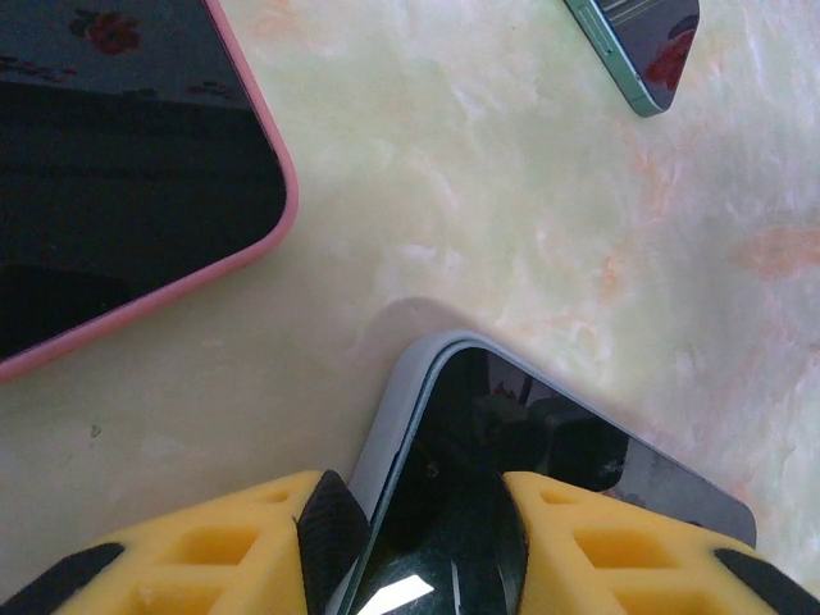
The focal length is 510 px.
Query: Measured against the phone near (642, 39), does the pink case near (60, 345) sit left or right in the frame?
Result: left
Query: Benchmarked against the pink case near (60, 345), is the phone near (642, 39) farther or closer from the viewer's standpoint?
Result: farther
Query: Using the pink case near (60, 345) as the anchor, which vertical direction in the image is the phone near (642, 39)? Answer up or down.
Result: up
